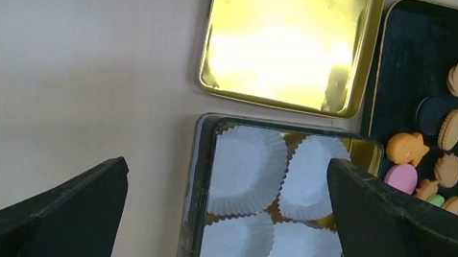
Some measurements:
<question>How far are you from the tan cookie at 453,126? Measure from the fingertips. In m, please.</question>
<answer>~0.368 m</answer>
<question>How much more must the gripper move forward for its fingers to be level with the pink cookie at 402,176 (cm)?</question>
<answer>~13.9 cm</answer>
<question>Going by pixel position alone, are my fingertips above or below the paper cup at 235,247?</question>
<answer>above</answer>
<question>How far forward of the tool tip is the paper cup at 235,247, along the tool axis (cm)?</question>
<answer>~5.1 cm</answer>
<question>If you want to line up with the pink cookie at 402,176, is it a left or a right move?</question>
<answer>right</answer>
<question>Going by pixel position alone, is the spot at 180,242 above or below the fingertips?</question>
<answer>below</answer>
